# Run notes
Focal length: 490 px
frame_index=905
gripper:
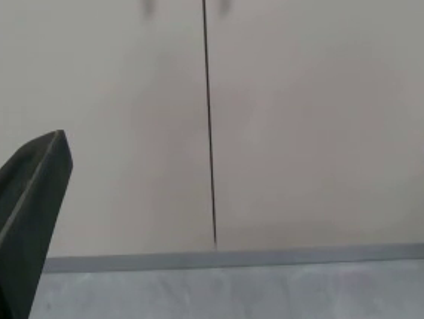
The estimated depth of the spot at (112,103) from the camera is 57.8 centimetres.
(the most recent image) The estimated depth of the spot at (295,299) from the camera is 81.6 centimetres.
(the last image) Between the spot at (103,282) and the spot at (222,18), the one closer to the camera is the spot at (222,18).
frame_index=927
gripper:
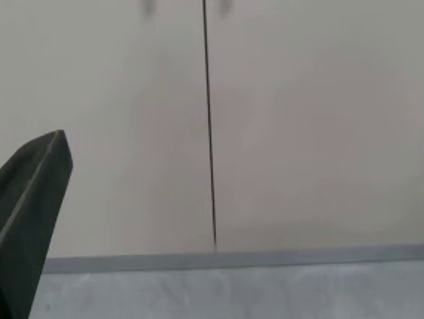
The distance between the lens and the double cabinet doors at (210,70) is 55.5 centimetres.
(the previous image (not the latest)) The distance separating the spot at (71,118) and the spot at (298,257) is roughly 47.3 centimetres.
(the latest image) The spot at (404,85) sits 57.6 centimetres from the camera.
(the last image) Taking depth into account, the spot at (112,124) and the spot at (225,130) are 14.0 centimetres apart.
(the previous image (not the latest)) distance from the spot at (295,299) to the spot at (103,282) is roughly 33.5 centimetres
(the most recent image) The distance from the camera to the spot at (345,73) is 56.3 centimetres.
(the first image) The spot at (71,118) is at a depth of 58.9 centimetres.
